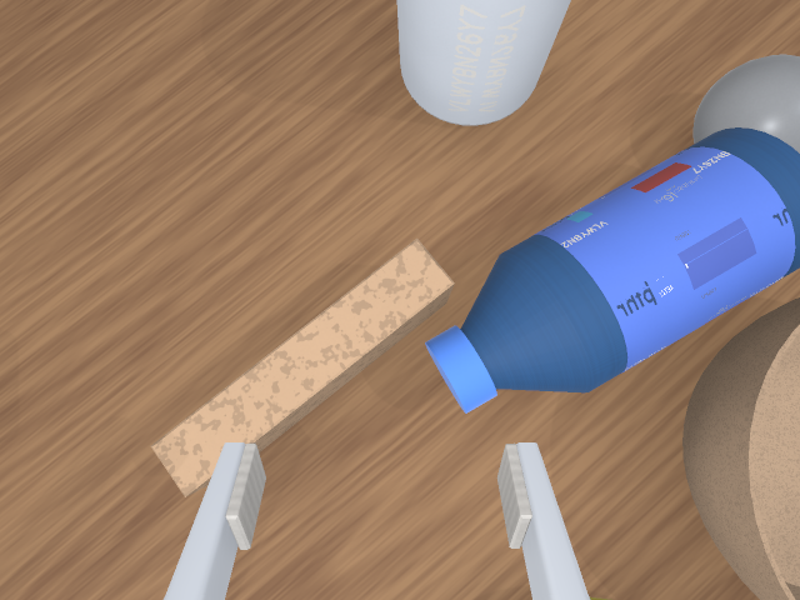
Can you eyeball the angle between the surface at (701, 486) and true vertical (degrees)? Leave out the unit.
10
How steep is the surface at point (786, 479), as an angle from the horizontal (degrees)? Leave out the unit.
0
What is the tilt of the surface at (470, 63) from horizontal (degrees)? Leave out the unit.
90
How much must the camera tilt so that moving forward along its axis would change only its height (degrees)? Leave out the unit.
9
